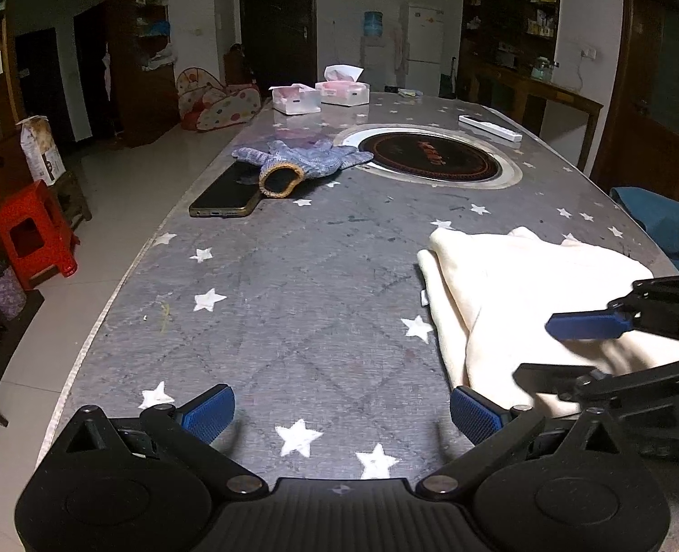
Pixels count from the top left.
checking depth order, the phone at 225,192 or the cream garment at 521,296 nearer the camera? the cream garment
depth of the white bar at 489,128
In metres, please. 0.645 m
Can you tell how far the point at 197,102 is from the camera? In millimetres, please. 3274 mm
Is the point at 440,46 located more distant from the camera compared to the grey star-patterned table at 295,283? yes
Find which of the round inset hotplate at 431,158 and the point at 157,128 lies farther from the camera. the point at 157,128
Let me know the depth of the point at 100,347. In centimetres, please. 20.7 cm
